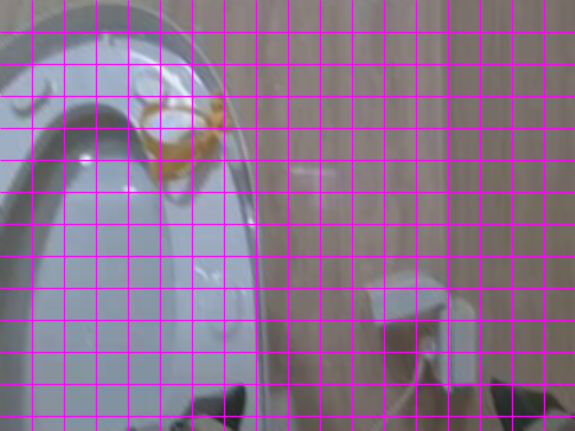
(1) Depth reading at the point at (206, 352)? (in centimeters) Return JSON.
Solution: {"estimate_cm": 51.4}
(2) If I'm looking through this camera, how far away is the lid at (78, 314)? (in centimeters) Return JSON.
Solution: {"estimate_cm": 59.5}
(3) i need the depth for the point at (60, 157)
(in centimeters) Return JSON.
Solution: {"estimate_cm": 62.3}
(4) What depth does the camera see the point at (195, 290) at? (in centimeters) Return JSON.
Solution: {"estimate_cm": 53.0}
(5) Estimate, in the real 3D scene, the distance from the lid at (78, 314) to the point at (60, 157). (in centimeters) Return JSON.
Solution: {"estimate_cm": 13.7}
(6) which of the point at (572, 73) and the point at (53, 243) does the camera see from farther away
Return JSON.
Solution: {"estimate": "point at (53, 243)"}
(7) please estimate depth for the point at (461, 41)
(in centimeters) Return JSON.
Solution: {"estimate_cm": 76.2}
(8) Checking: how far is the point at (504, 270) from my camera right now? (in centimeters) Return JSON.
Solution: {"estimate_cm": 59.1}
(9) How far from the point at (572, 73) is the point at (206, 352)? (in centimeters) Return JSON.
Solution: {"estimate_cm": 39.8}
